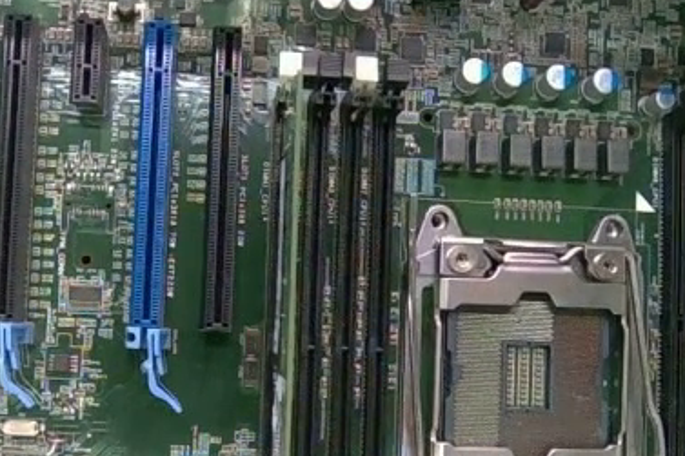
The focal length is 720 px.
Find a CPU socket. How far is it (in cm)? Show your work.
Pixel: (533, 422)
Edges: (400, 374), (649, 377)
Span in pixels = sqrt((649 - 400)**2 + (377 - 374)**2) = 249 px
Real span ~ 7.9 cm
Distance from the camera = focal length * real span / span in pixels = 720 * 7.9 / 249 = 22.8 cm
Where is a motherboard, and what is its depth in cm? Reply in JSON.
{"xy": [351, 222], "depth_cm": 22.1}
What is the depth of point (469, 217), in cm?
22.4
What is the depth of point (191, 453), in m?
0.22
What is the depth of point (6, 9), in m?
0.22
